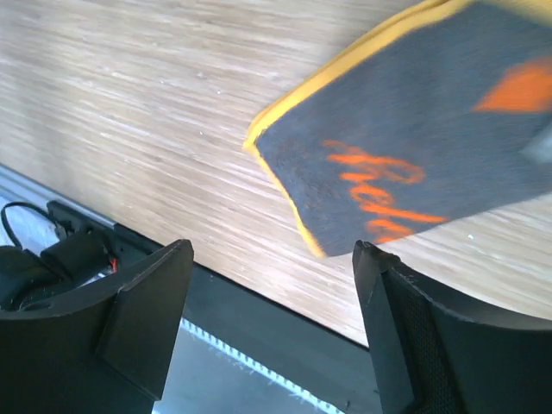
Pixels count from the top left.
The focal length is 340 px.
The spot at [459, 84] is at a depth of 183 mm.
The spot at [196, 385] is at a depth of 524 mm.
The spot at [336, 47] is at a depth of 206 mm.
